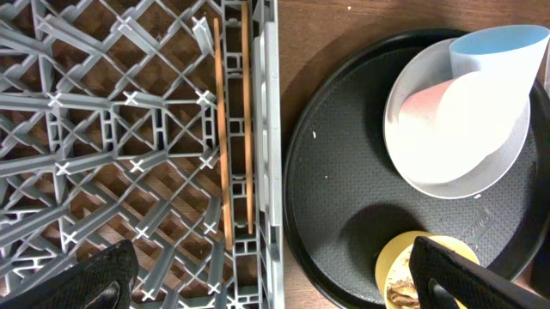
<question>Looking at this frame, how far are the fingertips from the yellow bowl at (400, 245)? (in centimeters) Just the number.</question>
<answer>28.4</answer>
<question>Give the lateral move that would center the gripper on the round tray at (354, 205). (in centimeters) Just the number. Use signs: + is left.</question>
<answer>-9.6</answer>
<question>how far do I still have to push forward to be even with the round tray at (354, 205)
(in centimeters) Just the number.</question>
<answer>20.8</answer>
